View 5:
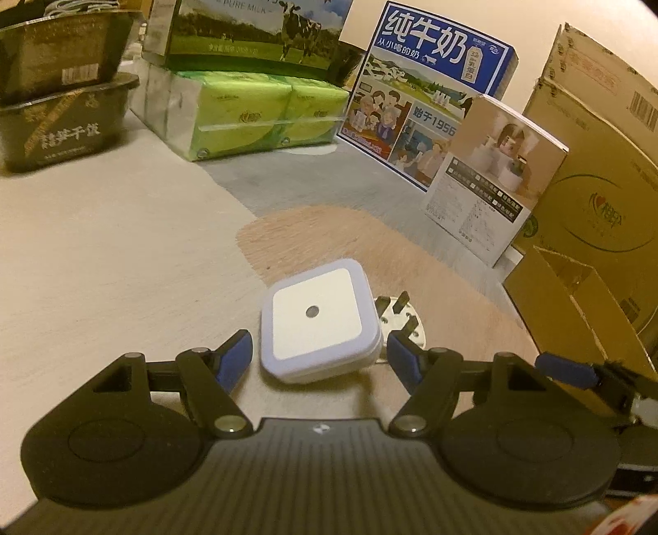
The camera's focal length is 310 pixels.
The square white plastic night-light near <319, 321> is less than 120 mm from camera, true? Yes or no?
No
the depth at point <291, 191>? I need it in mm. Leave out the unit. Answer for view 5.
326
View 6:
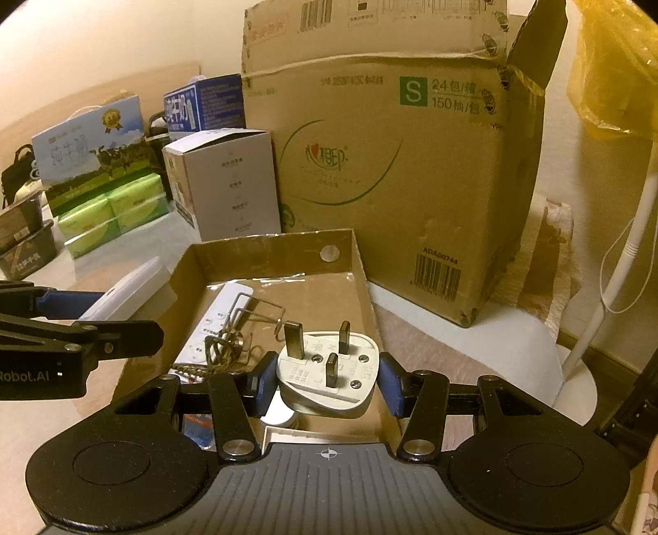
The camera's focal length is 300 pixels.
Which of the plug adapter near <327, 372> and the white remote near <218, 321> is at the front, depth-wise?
plug adapter
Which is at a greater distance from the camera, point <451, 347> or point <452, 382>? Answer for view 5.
point <451, 347>
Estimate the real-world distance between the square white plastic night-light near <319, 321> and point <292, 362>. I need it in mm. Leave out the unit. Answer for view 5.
25
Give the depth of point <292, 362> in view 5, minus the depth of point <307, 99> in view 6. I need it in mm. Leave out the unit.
-170
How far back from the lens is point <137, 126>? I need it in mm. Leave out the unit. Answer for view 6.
526
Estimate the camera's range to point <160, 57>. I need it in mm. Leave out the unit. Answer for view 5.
262
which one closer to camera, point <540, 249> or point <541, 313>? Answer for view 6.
point <541, 313>
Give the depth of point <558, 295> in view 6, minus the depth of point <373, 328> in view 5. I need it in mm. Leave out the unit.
199
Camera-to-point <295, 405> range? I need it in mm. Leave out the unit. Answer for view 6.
126
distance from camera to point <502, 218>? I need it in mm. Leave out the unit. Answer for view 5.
323
